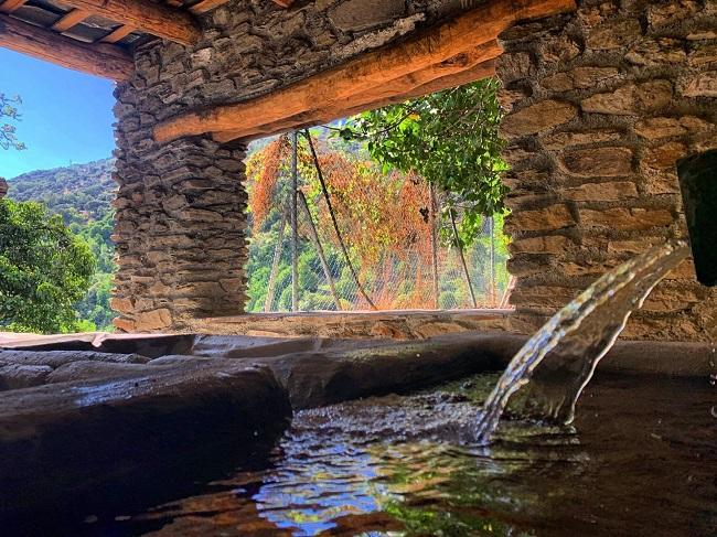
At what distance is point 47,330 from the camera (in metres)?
7.36

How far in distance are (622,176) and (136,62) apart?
4062 millimetres

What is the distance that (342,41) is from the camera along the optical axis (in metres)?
3.53

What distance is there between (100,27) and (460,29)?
3.05 m

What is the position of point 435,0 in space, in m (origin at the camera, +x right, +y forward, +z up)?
(0.40, 3.06, 1.39)

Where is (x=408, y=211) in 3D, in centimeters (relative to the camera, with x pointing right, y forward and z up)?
(58, 683, 66)

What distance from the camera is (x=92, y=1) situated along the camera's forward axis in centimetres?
360

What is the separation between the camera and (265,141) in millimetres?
20453

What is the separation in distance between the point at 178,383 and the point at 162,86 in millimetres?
4144

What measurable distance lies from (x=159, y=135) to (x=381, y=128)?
1827 millimetres

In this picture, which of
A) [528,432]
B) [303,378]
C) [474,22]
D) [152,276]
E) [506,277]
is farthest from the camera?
[506,277]

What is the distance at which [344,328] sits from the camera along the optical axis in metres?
3.72

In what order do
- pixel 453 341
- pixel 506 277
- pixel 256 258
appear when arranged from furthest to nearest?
1. pixel 256 258
2. pixel 506 277
3. pixel 453 341

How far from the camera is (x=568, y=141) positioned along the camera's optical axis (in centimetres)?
256

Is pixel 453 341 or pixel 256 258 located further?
pixel 256 258

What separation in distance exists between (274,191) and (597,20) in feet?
17.3

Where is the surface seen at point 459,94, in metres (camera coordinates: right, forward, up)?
(0.79, 4.64, 1.37)

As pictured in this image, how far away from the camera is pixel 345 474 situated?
37.5 inches

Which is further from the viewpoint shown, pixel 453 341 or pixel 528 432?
pixel 453 341

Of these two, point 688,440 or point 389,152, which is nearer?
point 688,440

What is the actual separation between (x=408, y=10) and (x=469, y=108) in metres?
1.56

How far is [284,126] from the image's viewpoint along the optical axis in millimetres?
4289

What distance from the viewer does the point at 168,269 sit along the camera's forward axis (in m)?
4.55
